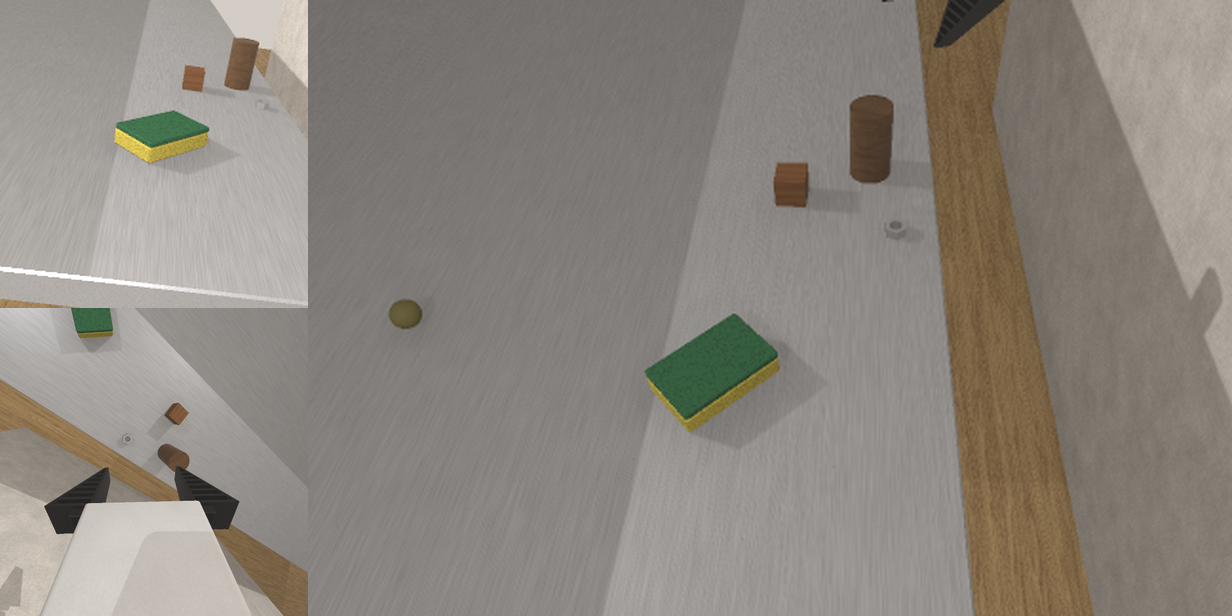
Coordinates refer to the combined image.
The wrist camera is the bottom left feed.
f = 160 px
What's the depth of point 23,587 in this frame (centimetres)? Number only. 29.4
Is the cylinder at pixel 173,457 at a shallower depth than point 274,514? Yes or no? yes
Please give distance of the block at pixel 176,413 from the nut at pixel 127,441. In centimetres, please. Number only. 12.1
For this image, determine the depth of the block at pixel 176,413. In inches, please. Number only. 13.0
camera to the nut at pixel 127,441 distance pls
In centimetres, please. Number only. 34.2
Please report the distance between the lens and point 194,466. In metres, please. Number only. 0.419
